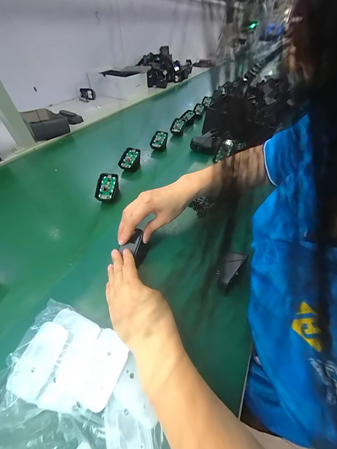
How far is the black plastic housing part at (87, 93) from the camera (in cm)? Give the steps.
Opposite edges: (80, 94), (95, 94)
Actual span ≈ 7.9 cm
Span in the image = 95 - 80 = 15 px
Focal length ≈ 170 px
Depth = focal length · actual span / span in the image = 170 · 7.9 / 15 = 89.5 cm
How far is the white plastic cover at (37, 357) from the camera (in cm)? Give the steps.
Opposite edges: (59, 324), (17, 396)
Actual span ≈ 9.9 cm
Span in the image = √((59 - 17)² + (396 - 324)²) = 83 px
Depth = focal length · actual span / span in the image = 170 · 9.9 / 83 = 20.3 cm
